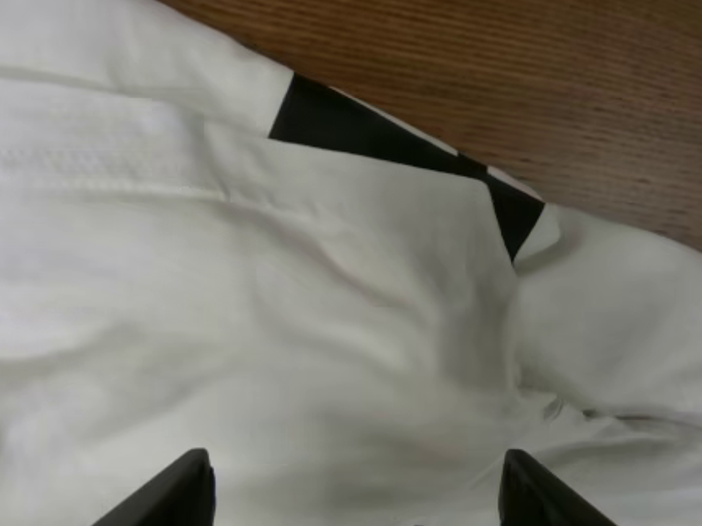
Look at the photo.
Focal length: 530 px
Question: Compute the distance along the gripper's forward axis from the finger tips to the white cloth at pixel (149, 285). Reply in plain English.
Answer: In the gripper's forward direction, the gap from the tips to the white cloth at pixel (149, 285) measures 54 mm.

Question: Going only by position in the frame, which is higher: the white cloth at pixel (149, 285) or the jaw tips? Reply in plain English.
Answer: The white cloth at pixel (149, 285) is higher in the frame.

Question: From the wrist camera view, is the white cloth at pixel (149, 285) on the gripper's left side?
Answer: yes

